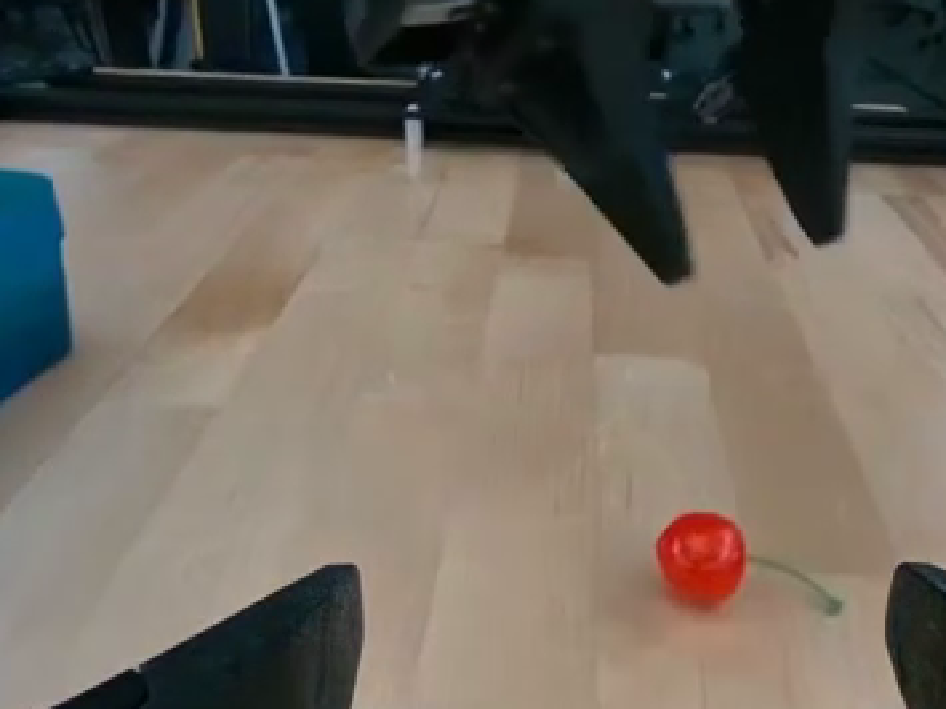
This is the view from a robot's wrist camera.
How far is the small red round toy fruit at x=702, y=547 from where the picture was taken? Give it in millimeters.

approx. 238 millimeters

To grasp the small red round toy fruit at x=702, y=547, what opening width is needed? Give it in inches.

approx. 0.9 inches

